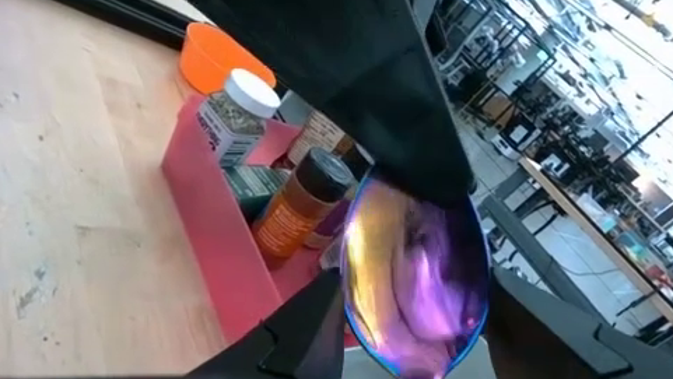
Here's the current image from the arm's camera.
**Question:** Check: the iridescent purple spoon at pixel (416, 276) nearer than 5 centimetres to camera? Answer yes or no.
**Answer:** No.

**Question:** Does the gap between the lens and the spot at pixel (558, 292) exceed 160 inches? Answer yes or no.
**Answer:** No.

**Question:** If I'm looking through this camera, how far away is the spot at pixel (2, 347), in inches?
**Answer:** 8.9

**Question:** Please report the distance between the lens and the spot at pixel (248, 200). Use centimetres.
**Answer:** 37.5

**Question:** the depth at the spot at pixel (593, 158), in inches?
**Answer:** 105.1

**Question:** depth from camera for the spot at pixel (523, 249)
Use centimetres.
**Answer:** 247.8

